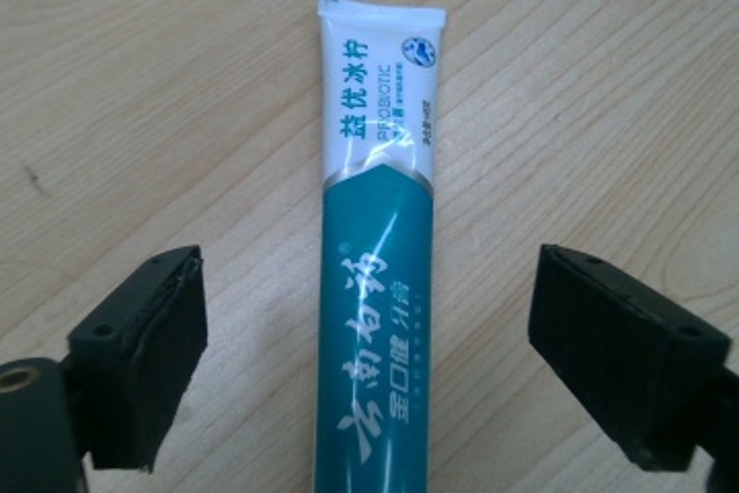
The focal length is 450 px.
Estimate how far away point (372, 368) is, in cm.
11.9
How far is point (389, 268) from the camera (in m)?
0.126
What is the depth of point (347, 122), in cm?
14.1
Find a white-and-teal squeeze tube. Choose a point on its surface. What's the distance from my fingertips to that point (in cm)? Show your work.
Where the fingertips would meet: at (358, 276), depth ≈ 11.4 cm
White-and-teal squeeze tube: at (382, 38), depth ≈ 15.4 cm
Forward = object depth - fingertip depth = 15.4 - 11.4 = 4.0 cm
Right of the fingertips ≈ 1.2 cm
Down from the fingertips ≈ -8.0 cm
Distance = sqrt(forward^2 + right^2 + down^2) = sqrt(4.0^2 + 1.2^2 + (-8.0)^2) = 9.0 cm
